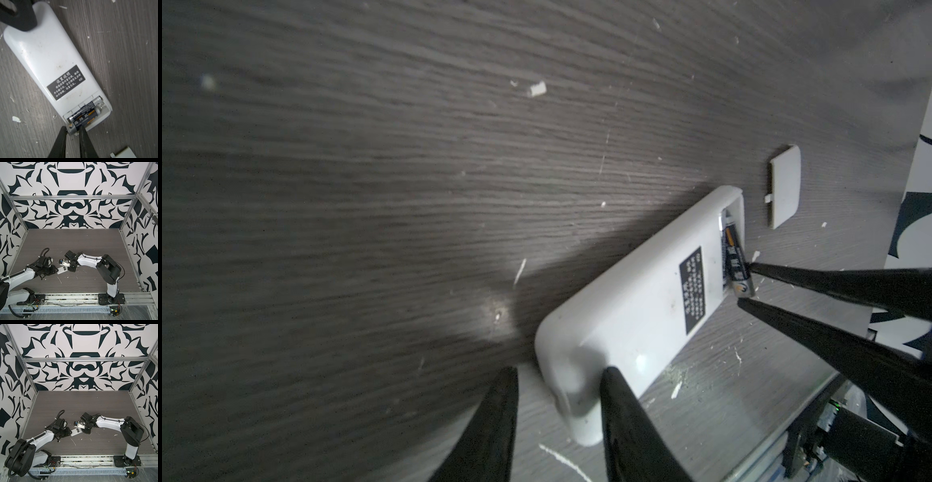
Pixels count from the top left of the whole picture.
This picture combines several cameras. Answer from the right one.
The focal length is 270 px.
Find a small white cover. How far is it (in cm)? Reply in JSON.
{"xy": [785, 188], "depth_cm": 18.8}
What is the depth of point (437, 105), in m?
0.073
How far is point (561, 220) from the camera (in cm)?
10.0
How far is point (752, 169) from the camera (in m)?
0.168
